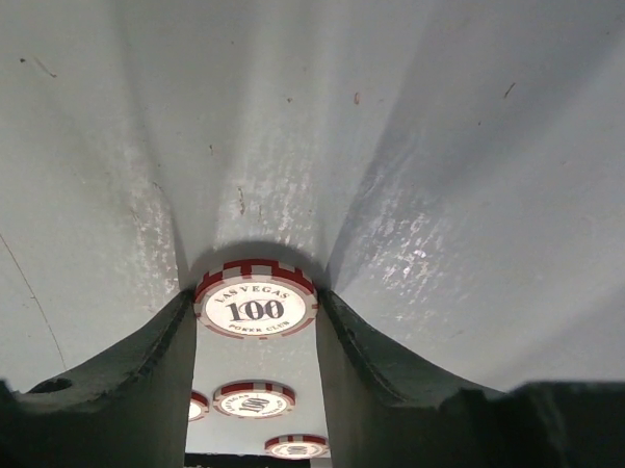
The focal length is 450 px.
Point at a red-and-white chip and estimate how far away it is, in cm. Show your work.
Location: (255, 295)
Opposite edges: (194, 299), (316, 299)
Apparent span = 316 - 194 = 122 px
Physical span ~ 3.7 cm
Distance from the camera = focal length * physical span / apparent span = 450 * 3.7 / 122 = 13.6 cm
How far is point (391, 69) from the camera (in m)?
0.087
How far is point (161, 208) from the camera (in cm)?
11.7
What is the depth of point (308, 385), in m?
0.205
